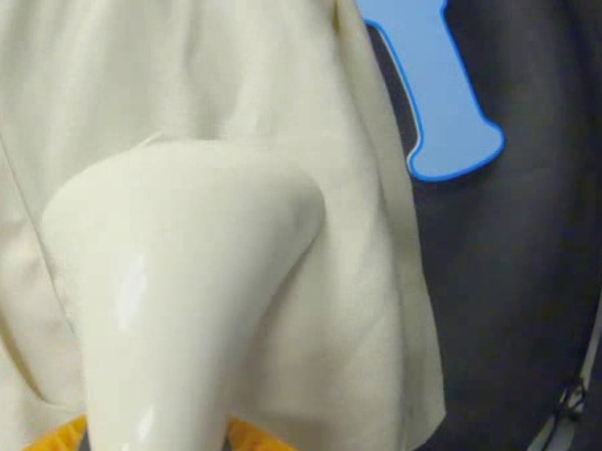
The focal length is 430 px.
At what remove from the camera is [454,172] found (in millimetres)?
491

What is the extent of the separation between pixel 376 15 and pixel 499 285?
403 mm

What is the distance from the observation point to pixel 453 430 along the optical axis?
0.54 meters

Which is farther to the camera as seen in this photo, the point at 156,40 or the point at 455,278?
the point at 455,278

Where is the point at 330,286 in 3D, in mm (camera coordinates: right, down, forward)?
(12, 26, 165)

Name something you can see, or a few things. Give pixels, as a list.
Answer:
- glossy cream garment steamer [164,299]
- black cloth wall [561,140]

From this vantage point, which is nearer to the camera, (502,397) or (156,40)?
(156,40)

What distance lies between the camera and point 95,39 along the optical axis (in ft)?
0.49

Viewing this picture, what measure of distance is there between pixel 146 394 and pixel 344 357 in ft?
0.29

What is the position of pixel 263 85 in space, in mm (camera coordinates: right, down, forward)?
(-12, -64, 166)

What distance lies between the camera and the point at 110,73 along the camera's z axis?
0.15 metres

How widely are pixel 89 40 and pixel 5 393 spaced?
0.573 feet

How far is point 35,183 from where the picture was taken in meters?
0.14

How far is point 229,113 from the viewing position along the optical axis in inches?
6.46

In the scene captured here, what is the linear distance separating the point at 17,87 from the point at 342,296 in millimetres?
163

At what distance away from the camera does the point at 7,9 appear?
0.14 m

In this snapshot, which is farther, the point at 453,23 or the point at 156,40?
the point at 453,23

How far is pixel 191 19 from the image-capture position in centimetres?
16.4
